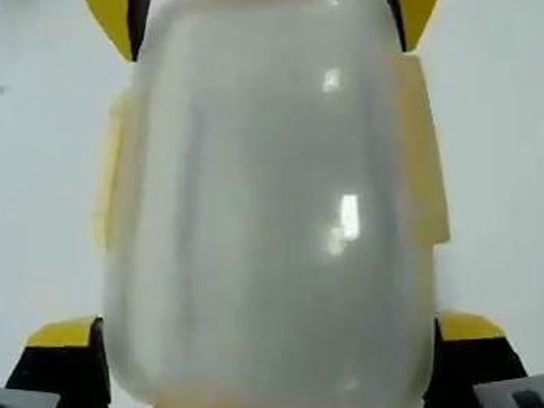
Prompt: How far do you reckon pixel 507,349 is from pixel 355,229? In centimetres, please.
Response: Around 8.4 cm.

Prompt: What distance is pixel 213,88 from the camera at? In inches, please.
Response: The camera is 6.5 in from pixel 213,88.

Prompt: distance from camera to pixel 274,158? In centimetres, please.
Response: It's 15.4 cm away.

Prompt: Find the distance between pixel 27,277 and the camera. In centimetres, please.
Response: It's roughly 19.9 cm from the lens.

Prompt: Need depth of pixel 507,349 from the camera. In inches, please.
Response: Its depth is about 2.6 in.

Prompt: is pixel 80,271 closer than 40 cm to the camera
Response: Yes

